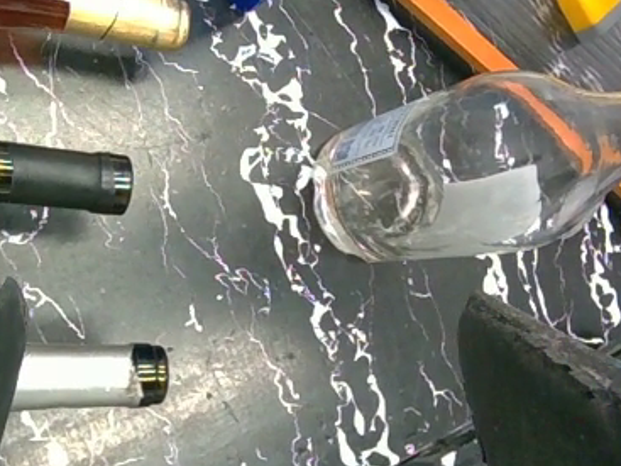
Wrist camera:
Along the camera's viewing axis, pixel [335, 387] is 0.45 m out.
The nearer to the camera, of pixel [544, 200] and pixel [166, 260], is pixel [544, 200].
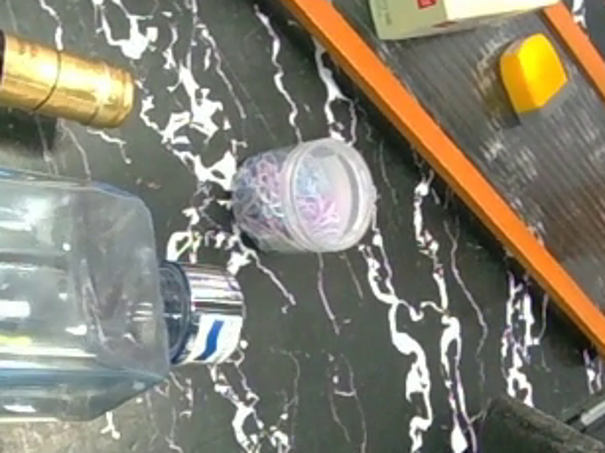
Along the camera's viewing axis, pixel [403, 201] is 0.57 m out.
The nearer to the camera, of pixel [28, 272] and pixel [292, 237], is pixel [28, 272].
